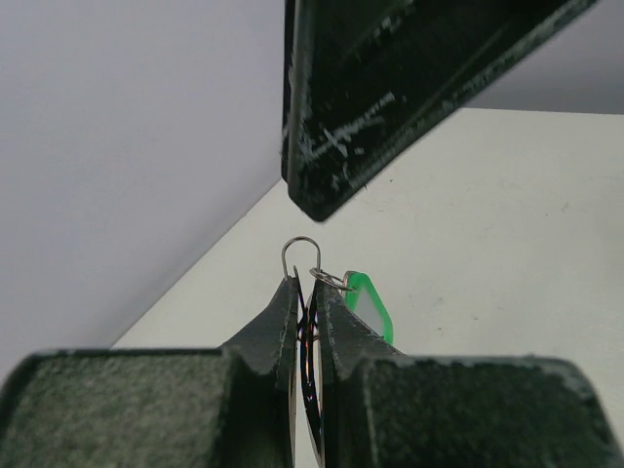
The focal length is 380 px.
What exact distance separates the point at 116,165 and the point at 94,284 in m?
0.217

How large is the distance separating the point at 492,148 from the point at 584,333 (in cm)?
34.4

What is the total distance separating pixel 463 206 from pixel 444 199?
3.5cm

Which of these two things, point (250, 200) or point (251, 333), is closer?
point (251, 333)

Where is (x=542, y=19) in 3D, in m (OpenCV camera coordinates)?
(0.047, -0.044, 0.077)

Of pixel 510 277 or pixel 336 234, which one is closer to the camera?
pixel 510 277

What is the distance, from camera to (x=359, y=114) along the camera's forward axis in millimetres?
89

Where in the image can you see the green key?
[369,304]

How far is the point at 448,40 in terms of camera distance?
84 millimetres

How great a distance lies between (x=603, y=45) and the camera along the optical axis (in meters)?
0.567

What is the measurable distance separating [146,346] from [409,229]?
48.7 cm

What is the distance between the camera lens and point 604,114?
577 mm

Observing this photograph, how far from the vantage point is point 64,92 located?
1.891ft

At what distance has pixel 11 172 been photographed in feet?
1.841

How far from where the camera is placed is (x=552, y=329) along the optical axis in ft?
1.324

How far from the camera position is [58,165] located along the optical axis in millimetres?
596

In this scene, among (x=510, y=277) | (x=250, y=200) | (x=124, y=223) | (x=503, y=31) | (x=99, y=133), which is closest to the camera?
(x=503, y=31)

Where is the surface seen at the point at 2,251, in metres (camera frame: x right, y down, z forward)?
(-0.477, 0.020, 0.581)
